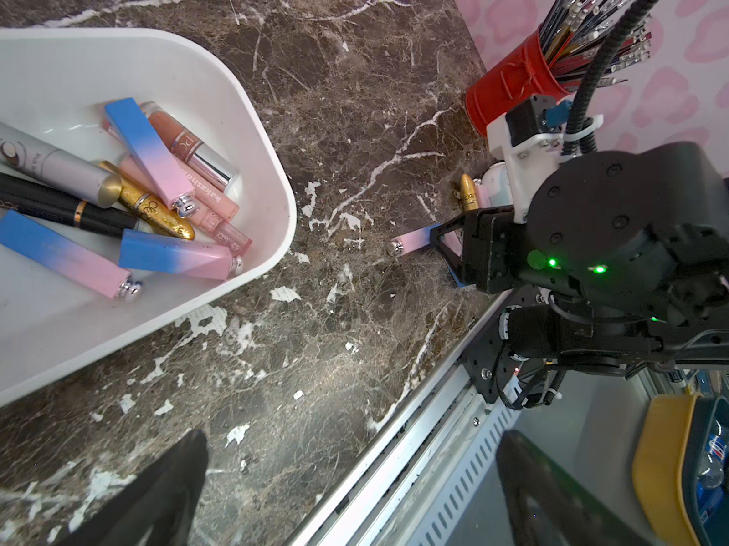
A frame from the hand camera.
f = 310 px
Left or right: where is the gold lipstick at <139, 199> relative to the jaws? Left
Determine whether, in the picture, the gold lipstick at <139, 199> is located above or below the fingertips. Above
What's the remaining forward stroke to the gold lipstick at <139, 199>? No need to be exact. Approximately 15 centimetres
